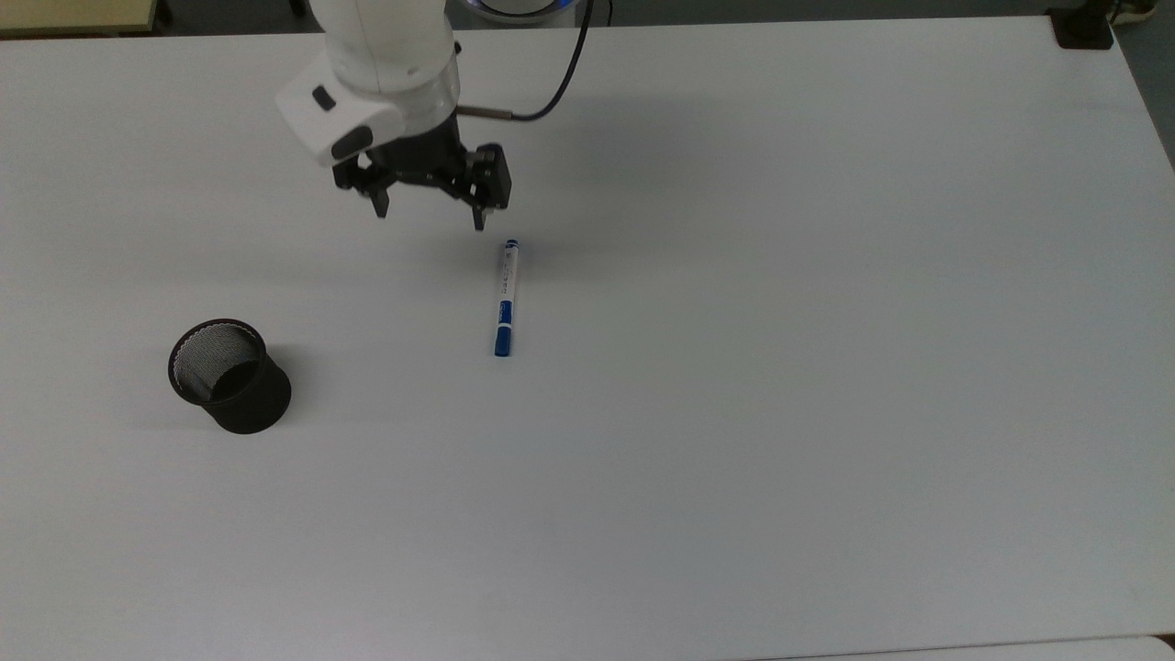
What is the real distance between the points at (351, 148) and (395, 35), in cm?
9.9
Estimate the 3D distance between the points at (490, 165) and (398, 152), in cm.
8.0
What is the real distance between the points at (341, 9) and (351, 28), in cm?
1.3
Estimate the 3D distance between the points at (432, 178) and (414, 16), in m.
0.19
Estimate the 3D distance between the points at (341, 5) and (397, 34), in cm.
3.7
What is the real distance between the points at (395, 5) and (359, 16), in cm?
2.3
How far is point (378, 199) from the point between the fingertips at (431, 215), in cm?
5.2
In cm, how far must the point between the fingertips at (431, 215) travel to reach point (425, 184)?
6.6
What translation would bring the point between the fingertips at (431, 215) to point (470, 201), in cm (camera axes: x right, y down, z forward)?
4.4, -0.5, -5.1
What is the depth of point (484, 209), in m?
0.74
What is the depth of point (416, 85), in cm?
56.0
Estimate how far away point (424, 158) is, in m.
0.64
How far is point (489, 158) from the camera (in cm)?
67.7
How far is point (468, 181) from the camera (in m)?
0.71
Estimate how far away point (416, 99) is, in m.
0.57
